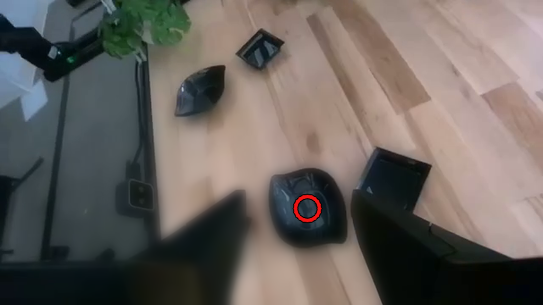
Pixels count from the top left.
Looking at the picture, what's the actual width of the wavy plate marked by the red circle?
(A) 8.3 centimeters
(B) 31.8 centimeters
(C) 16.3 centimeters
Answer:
(A)
